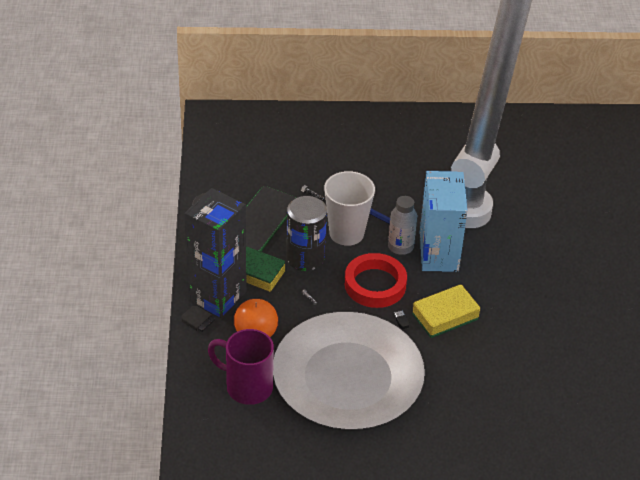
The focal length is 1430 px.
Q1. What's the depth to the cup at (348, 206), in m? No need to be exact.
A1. 2.4 m

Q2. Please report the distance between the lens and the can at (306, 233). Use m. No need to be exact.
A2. 2.4 m

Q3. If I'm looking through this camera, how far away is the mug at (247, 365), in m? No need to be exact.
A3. 2.2 m

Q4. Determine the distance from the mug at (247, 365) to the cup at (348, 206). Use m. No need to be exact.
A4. 0.4 m

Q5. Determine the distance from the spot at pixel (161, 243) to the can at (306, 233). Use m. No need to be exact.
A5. 1.4 m

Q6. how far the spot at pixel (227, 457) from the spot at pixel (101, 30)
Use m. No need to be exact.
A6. 2.4 m

